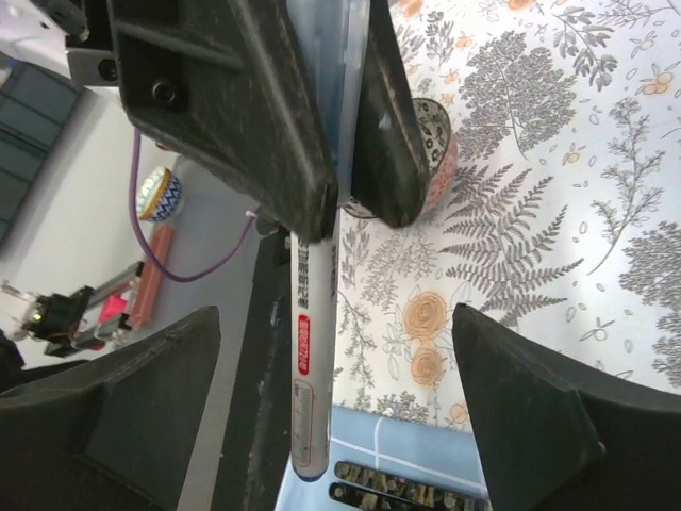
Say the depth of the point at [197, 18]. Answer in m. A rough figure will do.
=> 0.09
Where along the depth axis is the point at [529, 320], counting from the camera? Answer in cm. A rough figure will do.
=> 27
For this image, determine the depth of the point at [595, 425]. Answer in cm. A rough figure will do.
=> 6
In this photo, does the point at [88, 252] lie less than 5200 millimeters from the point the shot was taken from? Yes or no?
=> Yes
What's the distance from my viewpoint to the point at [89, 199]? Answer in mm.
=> 2158
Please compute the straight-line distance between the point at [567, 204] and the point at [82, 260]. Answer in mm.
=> 2305
